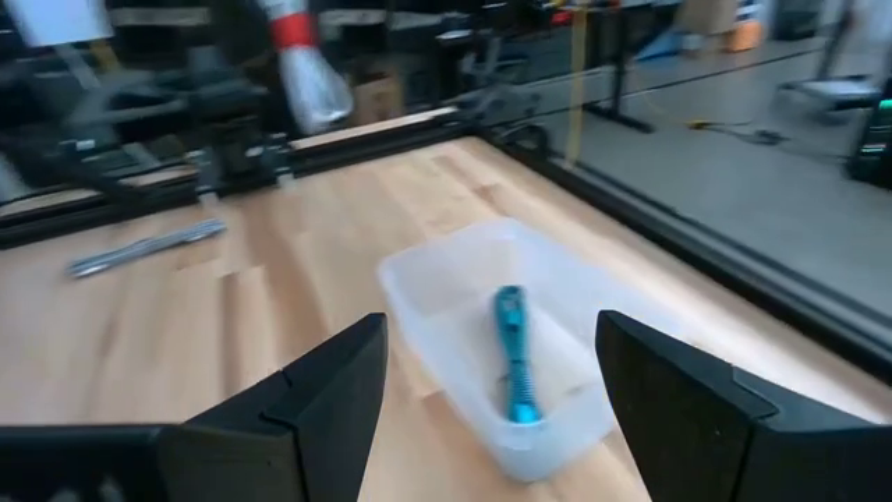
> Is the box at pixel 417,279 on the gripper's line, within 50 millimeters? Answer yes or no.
no
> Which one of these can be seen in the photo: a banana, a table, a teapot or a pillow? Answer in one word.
Table
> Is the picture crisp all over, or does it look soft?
The picture looks soft, with noticeable blur across much of it.
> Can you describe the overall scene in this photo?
A wooden work surface holds a translucent white plastic container with a teal object inside, and a silver metallic tool lies off to the left. Two black gripper fingers reach in from the bottom of the view. Behind the surface is a cluttered workshop-like area with a grey floor, equipment and cables.
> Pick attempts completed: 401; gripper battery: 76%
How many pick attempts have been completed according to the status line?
The status line says 401 pick attempts have been completed.
